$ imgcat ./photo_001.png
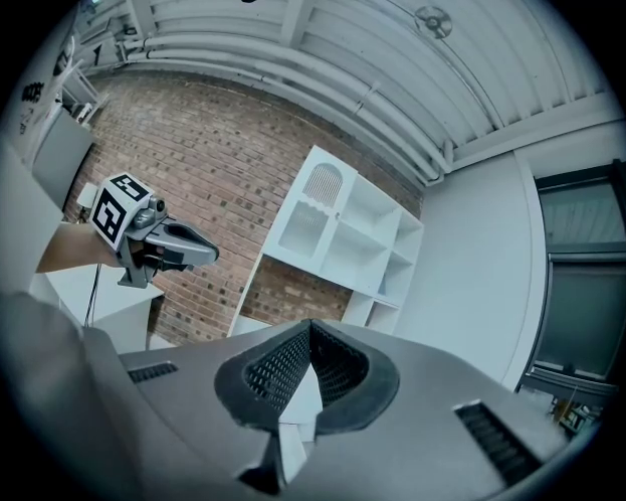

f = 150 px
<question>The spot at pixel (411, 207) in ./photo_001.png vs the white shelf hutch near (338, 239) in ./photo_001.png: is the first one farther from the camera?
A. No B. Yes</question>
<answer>B</answer>
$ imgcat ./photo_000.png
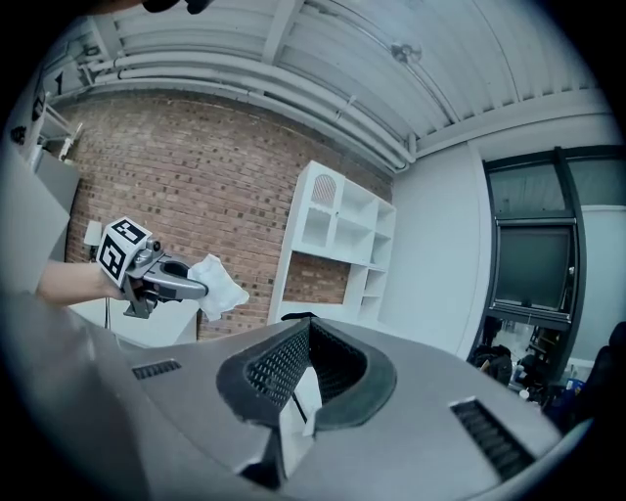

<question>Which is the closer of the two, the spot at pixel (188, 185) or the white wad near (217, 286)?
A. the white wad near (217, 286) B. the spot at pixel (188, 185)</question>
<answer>A</answer>
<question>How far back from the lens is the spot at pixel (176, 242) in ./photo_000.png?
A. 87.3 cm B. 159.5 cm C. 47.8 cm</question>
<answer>A</answer>
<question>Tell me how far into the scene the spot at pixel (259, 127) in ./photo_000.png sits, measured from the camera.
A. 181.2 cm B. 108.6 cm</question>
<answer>B</answer>
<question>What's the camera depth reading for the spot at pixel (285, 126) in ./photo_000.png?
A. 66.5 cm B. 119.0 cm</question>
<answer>B</answer>
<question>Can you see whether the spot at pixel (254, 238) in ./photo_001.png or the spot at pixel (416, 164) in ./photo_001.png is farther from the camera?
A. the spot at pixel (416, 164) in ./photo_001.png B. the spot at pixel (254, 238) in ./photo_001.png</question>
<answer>A</answer>
